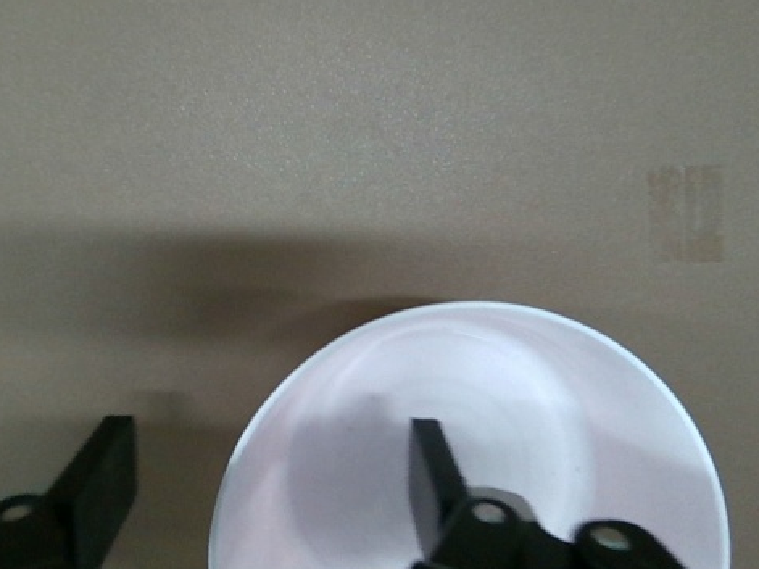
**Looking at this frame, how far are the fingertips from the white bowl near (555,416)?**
81 millimetres in a straight line.

